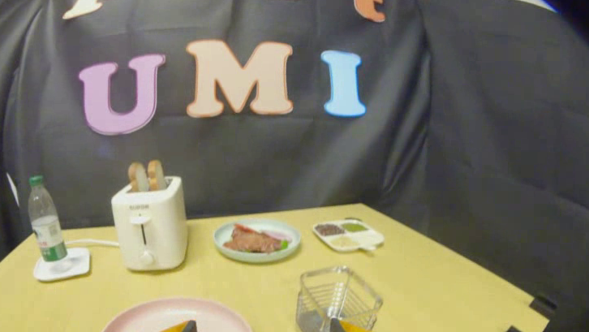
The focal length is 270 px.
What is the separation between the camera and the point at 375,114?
1.014 m

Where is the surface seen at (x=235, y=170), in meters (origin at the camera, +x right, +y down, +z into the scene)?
(-0.194, 0.015, 0.872)

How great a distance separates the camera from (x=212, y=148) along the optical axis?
2.757ft

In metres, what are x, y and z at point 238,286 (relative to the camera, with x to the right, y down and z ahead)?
(-0.098, 0.239, 0.413)

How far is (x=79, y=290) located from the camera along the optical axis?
32.0 cm

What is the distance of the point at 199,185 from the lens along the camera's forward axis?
0.834m

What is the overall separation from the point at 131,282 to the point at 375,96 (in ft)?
3.504

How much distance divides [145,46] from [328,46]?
0.661 m

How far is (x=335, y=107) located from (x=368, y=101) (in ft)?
0.511

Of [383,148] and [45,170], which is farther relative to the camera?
[383,148]

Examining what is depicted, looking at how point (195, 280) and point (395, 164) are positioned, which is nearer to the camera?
point (195, 280)

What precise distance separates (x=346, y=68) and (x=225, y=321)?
1013 millimetres

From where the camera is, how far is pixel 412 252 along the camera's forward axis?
0.578m

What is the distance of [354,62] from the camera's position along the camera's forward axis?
3.231 feet

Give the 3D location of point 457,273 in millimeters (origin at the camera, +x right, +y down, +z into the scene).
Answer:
(373, 244, 462)

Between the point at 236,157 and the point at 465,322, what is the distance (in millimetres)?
811

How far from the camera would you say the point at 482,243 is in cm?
80.8

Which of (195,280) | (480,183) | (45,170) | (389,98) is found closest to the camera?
(195,280)

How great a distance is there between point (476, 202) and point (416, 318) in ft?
2.508

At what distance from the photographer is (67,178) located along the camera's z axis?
67.1cm

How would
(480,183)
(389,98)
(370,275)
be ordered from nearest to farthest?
1. (370,275)
2. (480,183)
3. (389,98)

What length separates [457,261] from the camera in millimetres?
523

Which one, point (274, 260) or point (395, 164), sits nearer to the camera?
point (274, 260)
